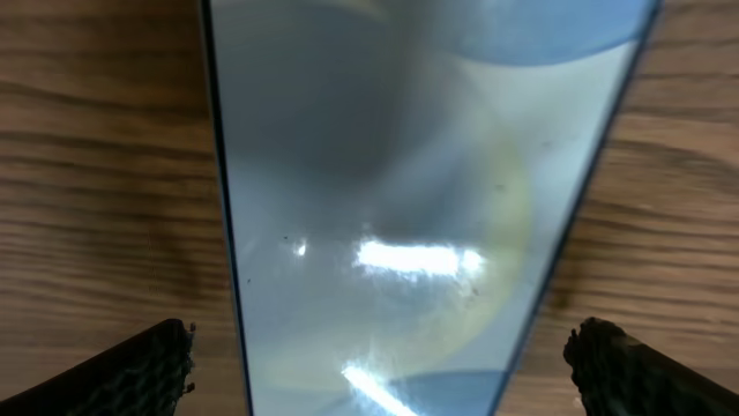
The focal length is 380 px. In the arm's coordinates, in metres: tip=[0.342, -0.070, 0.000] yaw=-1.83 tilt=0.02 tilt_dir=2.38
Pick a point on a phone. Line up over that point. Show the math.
Phone: pixel (413, 111)
Where the gripper would land: (367, 313)
Gap right in the image ≈ 0.010 m
Gap up in the image ≈ 0.055 m
Image right, in the arm's axes = (cos(yaw), sin(yaw)) = (cos(-1.83), sin(-1.83)) = (-0.256, -0.967)
Image up, in the arm's axes = (-sin(yaw), cos(yaw)) = (0.967, -0.256)
Move = gap right * image right + gap up * image up = 0.010 * (-0.256, -0.967) + 0.055 * (0.967, -0.256) = (0.051, -0.024) m
Goal = tip + move = (0.342, -0.070) + (0.051, -0.024) = (0.393, -0.094) m
Length of the move = sqrt(0.051^2 + (-0.024)^2) = 0.056 m
Lined up already (within 0.02 m)? 0.056 >= 0.02, so no
